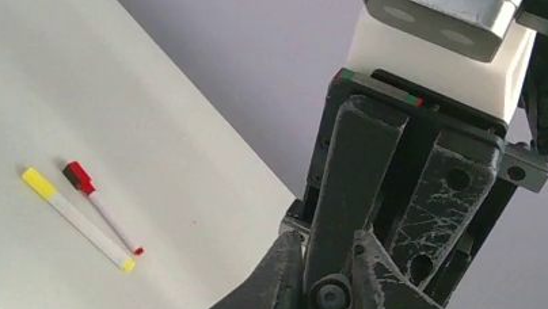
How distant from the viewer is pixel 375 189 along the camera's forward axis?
187 millimetres

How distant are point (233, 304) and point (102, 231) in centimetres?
46.8

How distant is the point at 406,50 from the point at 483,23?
4.2 centimetres

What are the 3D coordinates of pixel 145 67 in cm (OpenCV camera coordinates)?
(-15.2, -10.5, 72.6)

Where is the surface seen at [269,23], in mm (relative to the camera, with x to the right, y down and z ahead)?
(-3, -166, 751)

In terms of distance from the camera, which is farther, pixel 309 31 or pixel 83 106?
pixel 309 31

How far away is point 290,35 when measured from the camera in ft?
2.44

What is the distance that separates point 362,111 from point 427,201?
3.6cm

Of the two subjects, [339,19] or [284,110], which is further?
[284,110]

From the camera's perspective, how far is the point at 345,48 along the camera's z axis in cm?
71.9

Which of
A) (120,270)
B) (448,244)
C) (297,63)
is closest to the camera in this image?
(448,244)

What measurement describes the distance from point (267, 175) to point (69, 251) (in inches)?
11.55

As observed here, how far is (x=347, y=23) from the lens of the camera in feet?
2.32

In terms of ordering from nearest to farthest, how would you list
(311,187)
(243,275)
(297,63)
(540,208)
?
(311,187) < (243,275) < (540,208) < (297,63)

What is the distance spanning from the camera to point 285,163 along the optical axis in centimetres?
80.7

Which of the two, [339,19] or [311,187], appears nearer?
[311,187]

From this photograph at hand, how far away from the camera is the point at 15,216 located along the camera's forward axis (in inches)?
19.61

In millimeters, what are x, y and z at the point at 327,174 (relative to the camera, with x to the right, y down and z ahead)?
(18, 7, 191)

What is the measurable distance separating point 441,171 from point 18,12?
23.30 inches

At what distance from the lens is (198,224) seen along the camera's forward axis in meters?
0.62

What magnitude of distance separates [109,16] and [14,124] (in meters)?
0.23

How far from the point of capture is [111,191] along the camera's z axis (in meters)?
0.57

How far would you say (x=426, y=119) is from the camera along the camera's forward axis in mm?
184
